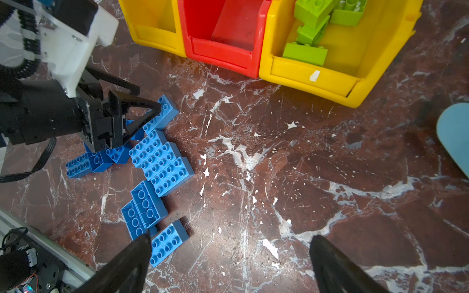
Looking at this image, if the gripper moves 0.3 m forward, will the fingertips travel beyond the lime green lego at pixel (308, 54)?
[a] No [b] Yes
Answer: b
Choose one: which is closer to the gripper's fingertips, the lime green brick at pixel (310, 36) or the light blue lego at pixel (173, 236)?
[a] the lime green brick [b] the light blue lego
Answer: b
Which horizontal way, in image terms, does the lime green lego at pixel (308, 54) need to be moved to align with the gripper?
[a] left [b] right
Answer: a
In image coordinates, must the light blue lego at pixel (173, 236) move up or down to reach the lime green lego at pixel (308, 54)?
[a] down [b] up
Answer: b
